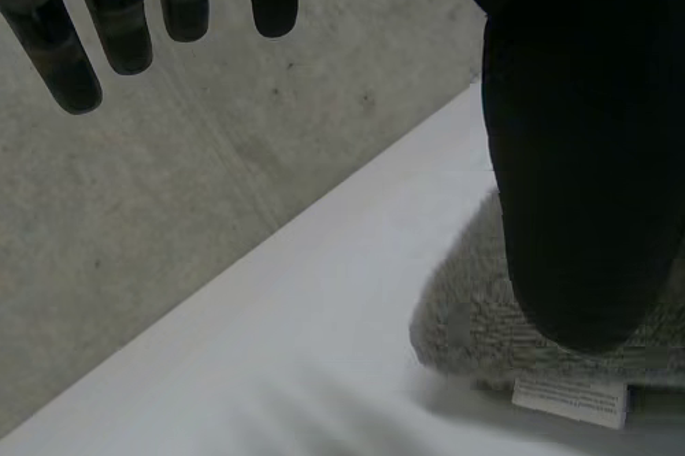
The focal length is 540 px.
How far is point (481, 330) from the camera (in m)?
0.232
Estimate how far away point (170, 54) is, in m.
0.643
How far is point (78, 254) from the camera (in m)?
0.620
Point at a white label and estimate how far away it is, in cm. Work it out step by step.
Location: (569, 399)
Edges: (512, 400), (627, 407)
Span in the image = √((627 - 512)² + (407 - 400)²) = 115 px
Real span ≈ 4.5 cm
Depth = focal length · real span / span in the image = 540 · 4.5 / 115 = 21.1 cm
